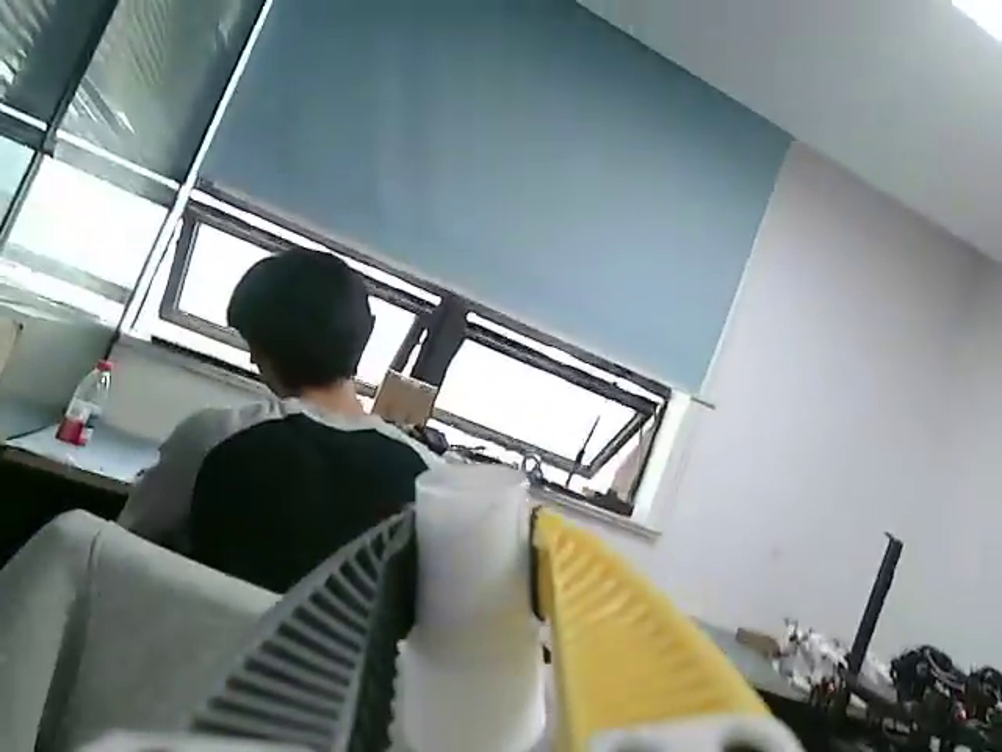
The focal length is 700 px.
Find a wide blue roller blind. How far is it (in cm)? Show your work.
Position in the image: (501, 174)
Endpoints: (259, 42), (752, 247)
Size in pixels = sqrt((752 - 259)**2 + (247 - 42)**2) = 534 px
True size ~ 149.7 cm
Depth = focal length * true size / size in pixels = 700 * 149.7 / 534 = 196.2 cm
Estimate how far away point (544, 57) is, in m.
1.960
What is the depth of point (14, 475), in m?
1.259
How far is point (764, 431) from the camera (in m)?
2.258
